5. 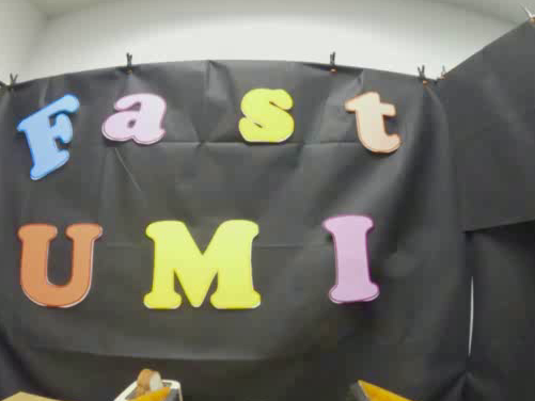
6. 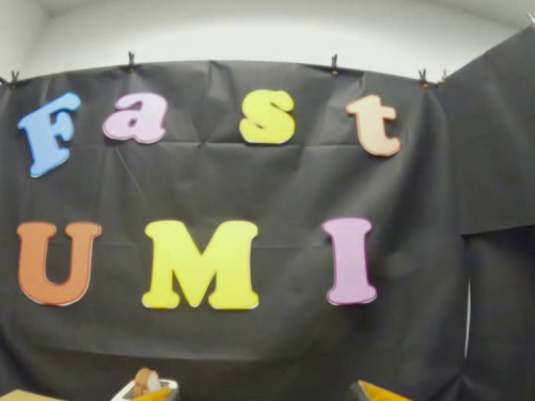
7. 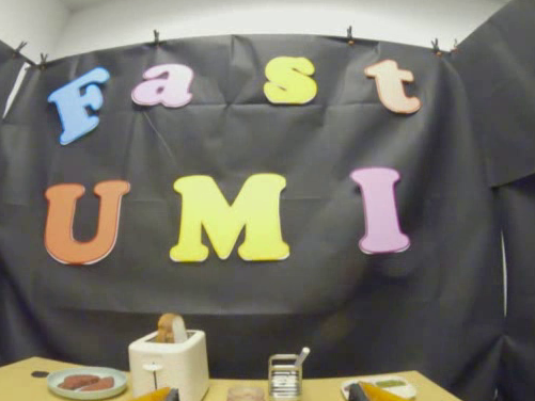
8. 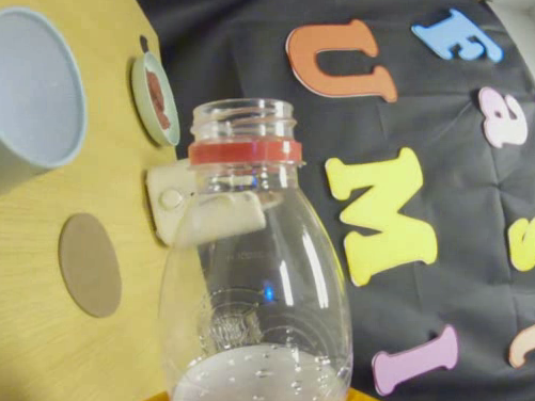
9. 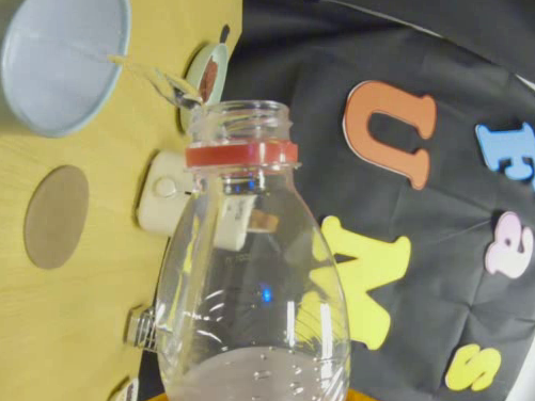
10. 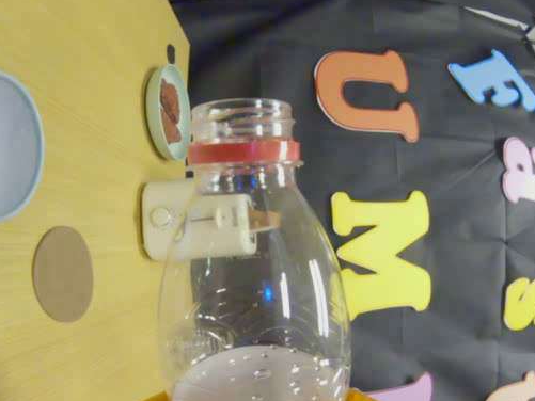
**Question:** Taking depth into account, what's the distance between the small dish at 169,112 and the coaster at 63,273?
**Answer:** 42 cm

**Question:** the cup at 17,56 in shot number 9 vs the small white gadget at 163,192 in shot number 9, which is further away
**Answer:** the small white gadget

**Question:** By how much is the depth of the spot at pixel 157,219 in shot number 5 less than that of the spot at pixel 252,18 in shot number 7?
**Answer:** 41 cm

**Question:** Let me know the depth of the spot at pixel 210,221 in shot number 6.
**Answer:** 107 cm

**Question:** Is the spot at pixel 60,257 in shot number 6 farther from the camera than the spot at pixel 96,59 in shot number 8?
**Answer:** yep

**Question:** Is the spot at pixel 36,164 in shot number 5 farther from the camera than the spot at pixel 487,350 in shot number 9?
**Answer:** yep

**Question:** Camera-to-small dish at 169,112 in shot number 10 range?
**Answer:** 63 cm

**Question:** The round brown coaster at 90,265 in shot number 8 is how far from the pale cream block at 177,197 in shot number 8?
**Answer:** 19 cm

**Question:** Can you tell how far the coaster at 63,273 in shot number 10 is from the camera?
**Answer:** 31 cm

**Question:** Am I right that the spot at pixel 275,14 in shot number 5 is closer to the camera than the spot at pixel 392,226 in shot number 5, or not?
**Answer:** nope

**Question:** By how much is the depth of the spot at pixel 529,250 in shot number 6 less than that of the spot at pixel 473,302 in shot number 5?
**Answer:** 16 cm

